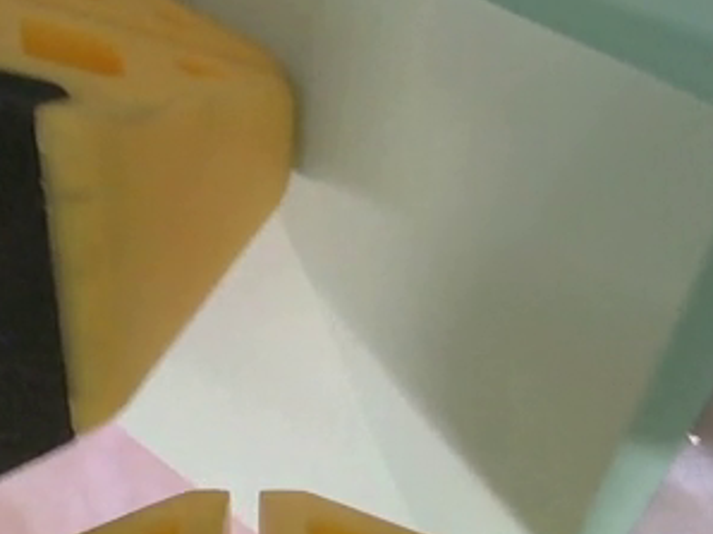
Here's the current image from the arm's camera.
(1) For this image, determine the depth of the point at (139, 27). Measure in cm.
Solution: About 10 cm from the camera.
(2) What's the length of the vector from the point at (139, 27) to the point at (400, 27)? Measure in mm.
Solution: Roughly 30 mm in a straight line.
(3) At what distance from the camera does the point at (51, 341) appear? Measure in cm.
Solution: I'd estimate 8 cm.
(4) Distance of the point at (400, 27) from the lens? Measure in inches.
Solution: Estimated at 4 in.
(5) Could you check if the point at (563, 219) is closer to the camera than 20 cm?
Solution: yes
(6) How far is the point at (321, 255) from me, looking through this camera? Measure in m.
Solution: The camera is 0.12 m from the point at (321, 255).
